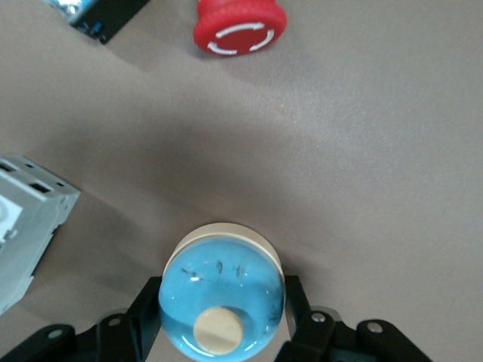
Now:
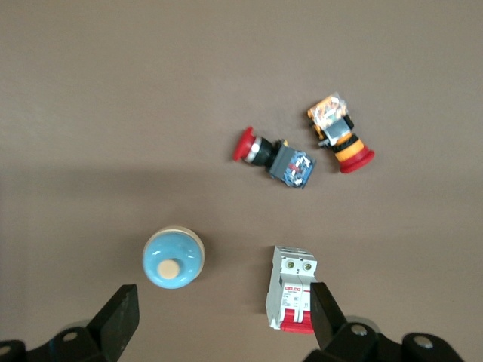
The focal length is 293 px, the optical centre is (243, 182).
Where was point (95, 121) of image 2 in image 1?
out of view
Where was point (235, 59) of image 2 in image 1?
out of view
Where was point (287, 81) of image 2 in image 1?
out of view
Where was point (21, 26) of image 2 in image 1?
out of view
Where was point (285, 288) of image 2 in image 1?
out of view
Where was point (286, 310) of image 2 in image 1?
out of view
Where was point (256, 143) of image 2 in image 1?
out of view
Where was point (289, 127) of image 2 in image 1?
out of view
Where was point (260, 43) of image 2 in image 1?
out of view
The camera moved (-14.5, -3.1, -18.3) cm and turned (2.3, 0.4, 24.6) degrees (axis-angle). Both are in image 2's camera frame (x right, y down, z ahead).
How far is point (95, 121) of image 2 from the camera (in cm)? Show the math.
Same point in image 1: out of view, so can't triangulate
Estimated depth ≈ 30.3 cm
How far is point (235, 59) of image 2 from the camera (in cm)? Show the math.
Same point in image 1: out of view, so can't triangulate
Estimated depth ≈ 30.4 cm
